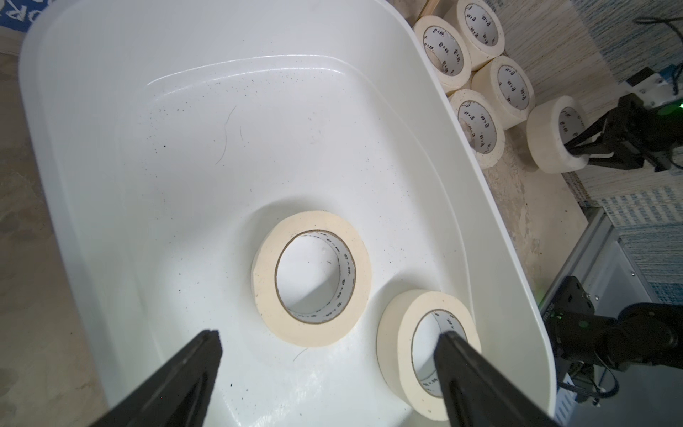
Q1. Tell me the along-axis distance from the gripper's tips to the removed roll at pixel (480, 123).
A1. 0.338 m

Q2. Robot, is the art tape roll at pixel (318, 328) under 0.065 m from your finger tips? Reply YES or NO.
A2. NO

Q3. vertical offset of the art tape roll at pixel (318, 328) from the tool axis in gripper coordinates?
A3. down: 0.094 m

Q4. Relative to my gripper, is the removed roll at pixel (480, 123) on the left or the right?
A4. right

